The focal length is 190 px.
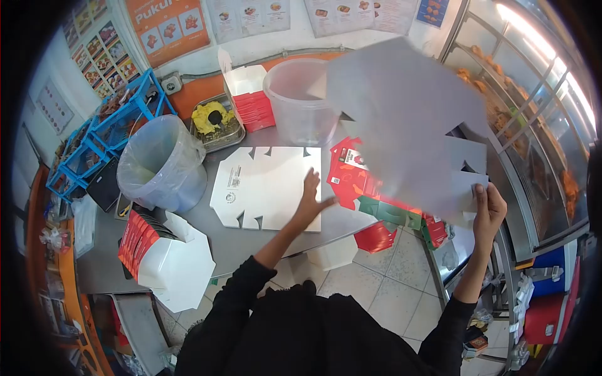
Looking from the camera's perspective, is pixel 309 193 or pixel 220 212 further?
pixel 220 212

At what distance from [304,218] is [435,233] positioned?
1.202 m

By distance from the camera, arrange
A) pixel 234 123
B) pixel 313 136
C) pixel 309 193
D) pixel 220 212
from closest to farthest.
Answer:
1. pixel 309 193
2. pixel 220 212
3. pixel 313 136
4. pixel 234 123

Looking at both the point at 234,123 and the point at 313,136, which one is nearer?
the point at 313,136

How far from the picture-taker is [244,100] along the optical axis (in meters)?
0.539

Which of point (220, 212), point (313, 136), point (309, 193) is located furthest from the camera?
point (313, 136)

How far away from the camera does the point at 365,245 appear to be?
1.041m

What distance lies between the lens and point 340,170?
2.044 feet

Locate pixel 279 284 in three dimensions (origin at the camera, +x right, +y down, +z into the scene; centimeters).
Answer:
(-18.8, 64.1, 118.0)

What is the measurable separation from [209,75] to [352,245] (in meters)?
1.090

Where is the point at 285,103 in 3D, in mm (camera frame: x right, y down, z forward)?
(-57, -222, 465)

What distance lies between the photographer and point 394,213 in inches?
21.74

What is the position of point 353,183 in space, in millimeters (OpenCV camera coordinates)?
(143, -18, 603)

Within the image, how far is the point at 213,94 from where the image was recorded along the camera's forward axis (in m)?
0.730

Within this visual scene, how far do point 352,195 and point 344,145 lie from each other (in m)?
0.190

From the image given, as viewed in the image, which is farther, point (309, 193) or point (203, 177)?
point (203, 177)

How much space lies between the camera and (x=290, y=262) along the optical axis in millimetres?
1222

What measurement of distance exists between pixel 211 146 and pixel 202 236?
1.111 ft

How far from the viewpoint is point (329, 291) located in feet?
3.815

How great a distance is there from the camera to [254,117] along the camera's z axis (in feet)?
2.036

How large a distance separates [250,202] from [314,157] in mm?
245

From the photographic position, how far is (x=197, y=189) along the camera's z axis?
1.790ft

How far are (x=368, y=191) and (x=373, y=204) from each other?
4.5 cm
